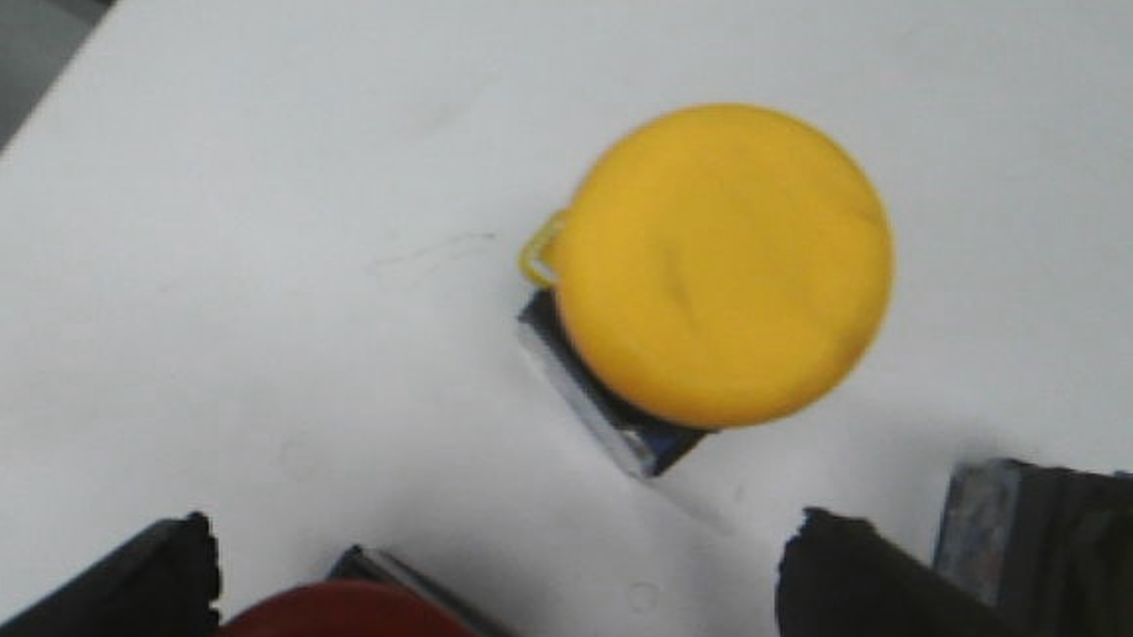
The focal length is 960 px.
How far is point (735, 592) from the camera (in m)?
0.176
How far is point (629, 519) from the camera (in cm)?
17.8
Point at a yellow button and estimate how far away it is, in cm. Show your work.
Location: (720, 255)
Edge pixels: (632, 403), (814, 131)
Apparent span = sqrt((814 - 632)^2 + (403 - 131)^2) = 327 px
Physical span ≈ 3.8 cm
Distance from the camera = focal length * physical span / apparent span = 960 * 3.8 / 327 = 11.2 cm
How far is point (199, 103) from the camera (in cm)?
19.1
